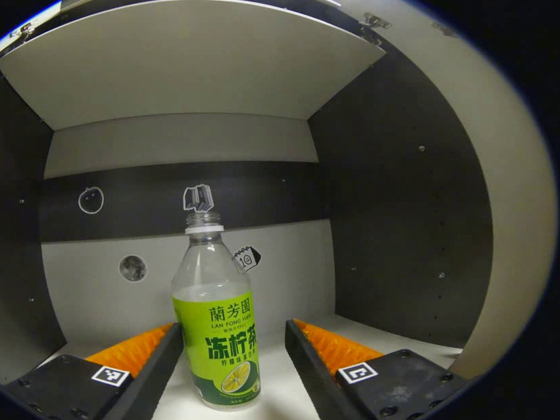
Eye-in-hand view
In this photo, of the green label at pixel (x=215, y=327) and pixel (x=153, y=260), the more distant one is pixel (x=153, y=260).
The distance from the camera to pixel (x=292, y=94) is 12.7 inches.
The distance of the green label at pixel (x=215, y=327) from pixel (x=332, y=339) is about 3.0 inches.
